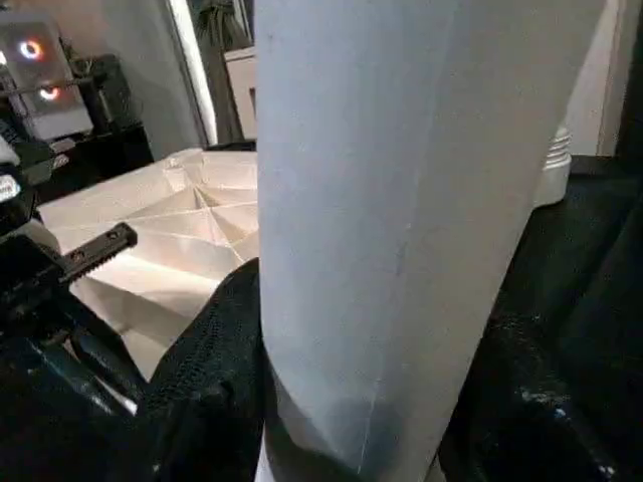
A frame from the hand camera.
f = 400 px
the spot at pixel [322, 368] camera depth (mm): 63
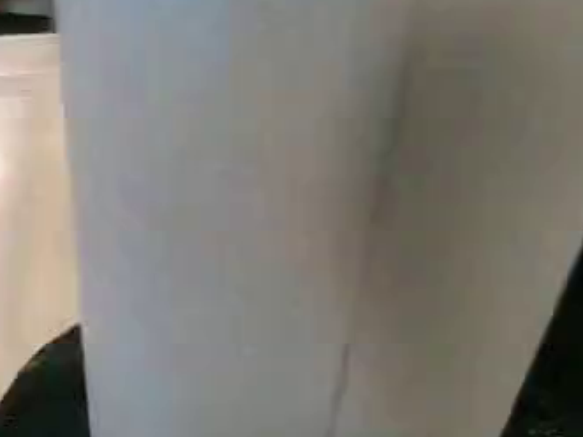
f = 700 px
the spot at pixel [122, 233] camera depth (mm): 55
